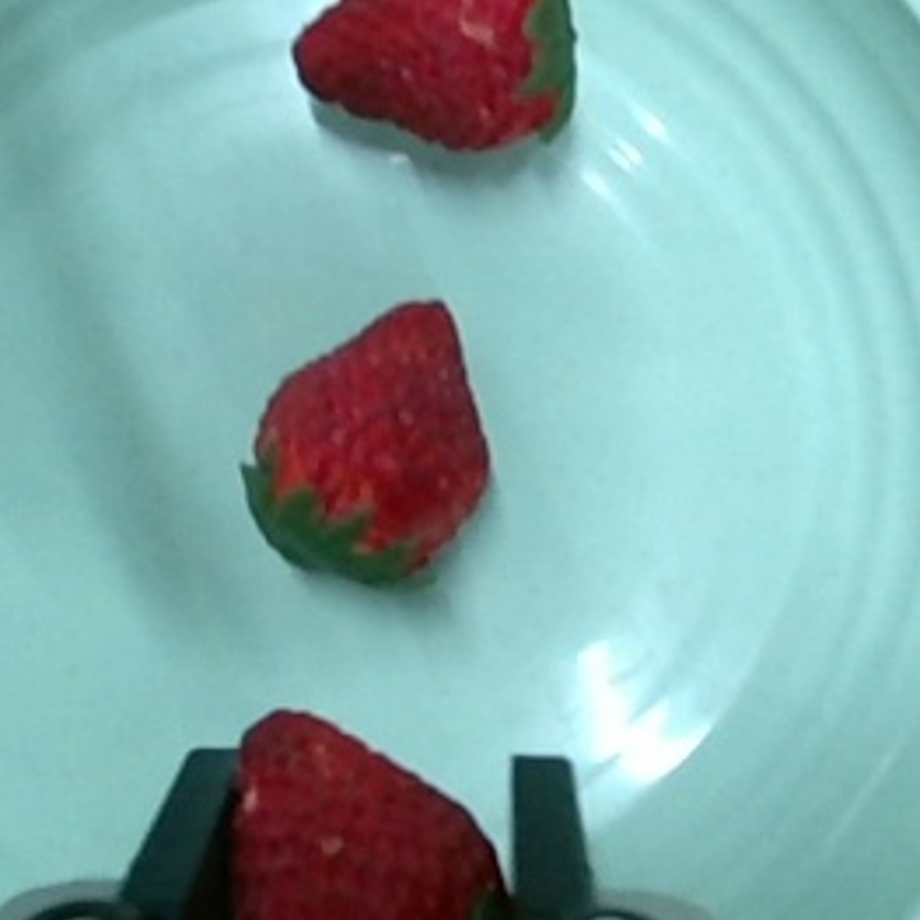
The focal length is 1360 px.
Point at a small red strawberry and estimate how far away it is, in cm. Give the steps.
Pixel: (369, 470)
Edge pixels: (262, 531), (472, 397)
Span in pixels = √((472 − 262)² + (531 − 397)²) = 249 px
Real span ≈ 3.3 cm
Distance = focal length × real span / span in pixels = 1360 × 3.3 / 249 = 18.0 cm
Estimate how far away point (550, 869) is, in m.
0.13
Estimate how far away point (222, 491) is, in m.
0.20
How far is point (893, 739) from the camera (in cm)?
19.0
